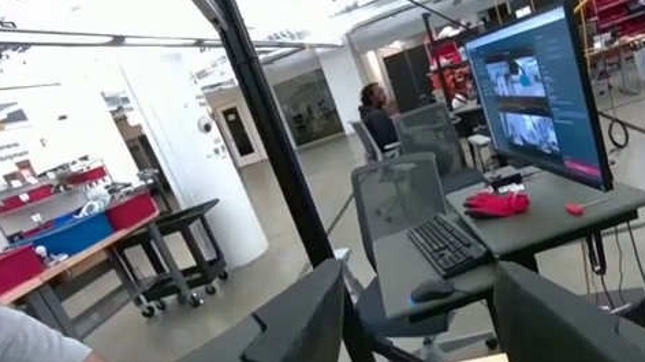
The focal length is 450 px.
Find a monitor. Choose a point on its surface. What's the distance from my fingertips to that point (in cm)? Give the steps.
Where the fingertips would meet: at (422, 279), depth ≈ 10.9 cm
Monitor: at (525, 56), depth ≈ 112.7 cm
Ahead = object depth - fingertip depth = 112.7 - 10.9 = 101.8 cm
Right of the fingertips ≈ 36.2 cm
Down from the fingertips ≈ -39.3 cm
Distance = sqrt(ahead^2 + right^2 + down^2) = sqrt(101.8^2 + 36.2^2 + (-39.3)^2) = 115.0 cm
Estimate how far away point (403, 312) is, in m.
1.192
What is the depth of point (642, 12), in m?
5.718
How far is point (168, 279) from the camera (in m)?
4.350
